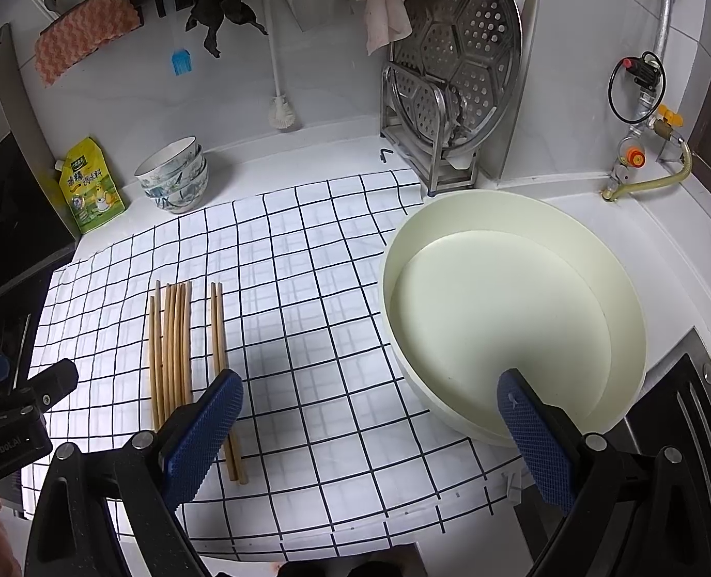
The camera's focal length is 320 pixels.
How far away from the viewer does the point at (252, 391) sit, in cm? Maybe 29.0 centimeters.
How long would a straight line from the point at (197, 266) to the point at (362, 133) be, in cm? I'd say 39.3 centimeters.
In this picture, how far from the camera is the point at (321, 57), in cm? The depth is 43.1 centimeters.
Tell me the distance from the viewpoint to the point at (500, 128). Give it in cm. The depth is 36.3 centimeters.
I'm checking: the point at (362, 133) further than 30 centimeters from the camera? Yes
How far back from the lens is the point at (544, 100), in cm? 31.1 centimeters from the camera.
